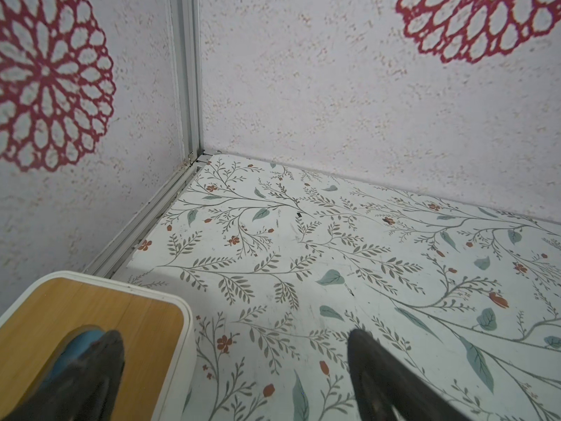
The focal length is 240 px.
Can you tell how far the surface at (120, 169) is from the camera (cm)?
approx. 29.6 centimeters

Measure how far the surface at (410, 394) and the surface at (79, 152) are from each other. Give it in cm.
approx. 32.0 centimeters

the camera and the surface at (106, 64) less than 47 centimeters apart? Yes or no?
yes

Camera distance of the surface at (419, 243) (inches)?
approx. 13.4 inches

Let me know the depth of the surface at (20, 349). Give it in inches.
approx. 4.6 inches

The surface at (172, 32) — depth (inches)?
approx. 13.5 inches

